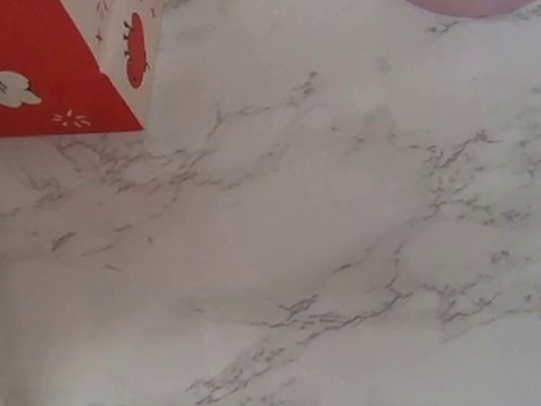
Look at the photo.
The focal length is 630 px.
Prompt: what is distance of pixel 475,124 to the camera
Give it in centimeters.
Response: 30.7 centimeters from the camera.

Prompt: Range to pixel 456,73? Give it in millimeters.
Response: The depth is 322 millimeters.

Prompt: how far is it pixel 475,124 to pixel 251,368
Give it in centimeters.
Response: Approximately 15.9 centimeters.

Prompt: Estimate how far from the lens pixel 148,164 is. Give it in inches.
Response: That's 13.1 inches.

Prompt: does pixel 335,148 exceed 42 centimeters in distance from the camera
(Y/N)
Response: N

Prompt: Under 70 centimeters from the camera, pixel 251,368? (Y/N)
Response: Y

